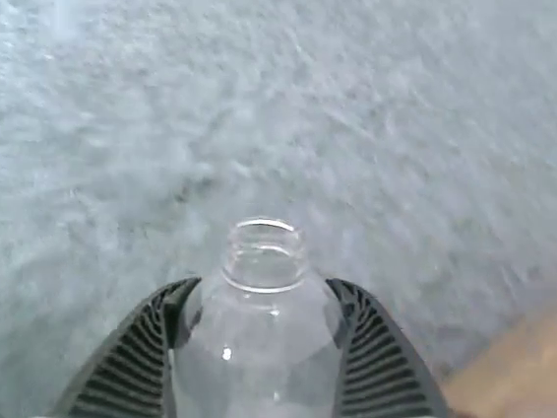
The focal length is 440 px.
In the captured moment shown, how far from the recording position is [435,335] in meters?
0.234

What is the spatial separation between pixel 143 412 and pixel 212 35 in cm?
24.6

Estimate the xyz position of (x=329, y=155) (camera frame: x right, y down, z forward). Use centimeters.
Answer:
(3.0, -3.2, 26.5)

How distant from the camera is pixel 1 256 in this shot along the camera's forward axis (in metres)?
0.208

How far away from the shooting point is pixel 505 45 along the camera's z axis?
337 millimetres

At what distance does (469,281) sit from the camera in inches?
9.90

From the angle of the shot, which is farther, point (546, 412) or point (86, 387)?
point (546, 412)

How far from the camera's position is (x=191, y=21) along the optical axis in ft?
0.922

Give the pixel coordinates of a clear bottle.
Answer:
[258,327]

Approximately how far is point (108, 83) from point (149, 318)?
0.185 meters

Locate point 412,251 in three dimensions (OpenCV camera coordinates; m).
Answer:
(0.076, 0.024, 0.251)

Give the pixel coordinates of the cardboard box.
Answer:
(539, 376)

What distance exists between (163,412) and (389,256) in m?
0.184

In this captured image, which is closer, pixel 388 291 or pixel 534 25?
pixel 388 291

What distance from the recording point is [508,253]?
0.866ft

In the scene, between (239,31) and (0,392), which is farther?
(239,31)

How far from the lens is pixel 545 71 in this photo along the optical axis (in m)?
0.336

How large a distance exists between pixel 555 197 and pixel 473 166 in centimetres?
5.9

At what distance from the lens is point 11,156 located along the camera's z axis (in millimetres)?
227
